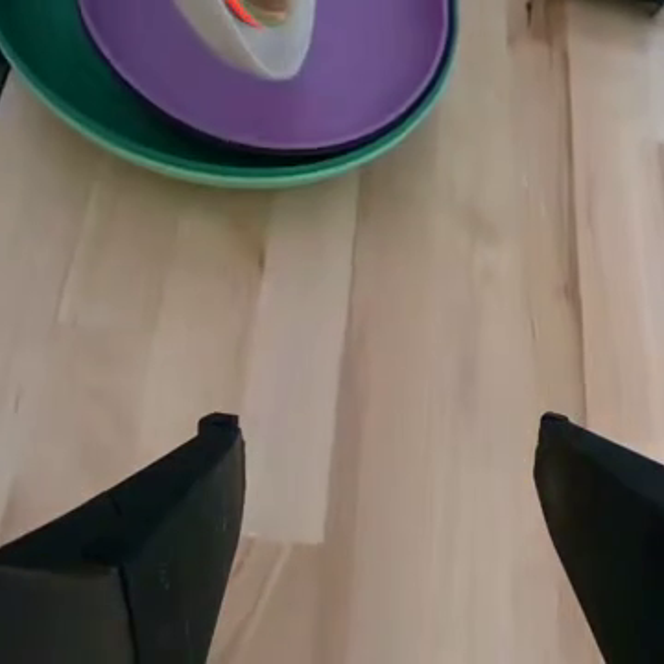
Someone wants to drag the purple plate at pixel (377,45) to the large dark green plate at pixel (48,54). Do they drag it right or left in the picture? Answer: Left.
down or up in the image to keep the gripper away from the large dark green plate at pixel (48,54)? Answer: Down.
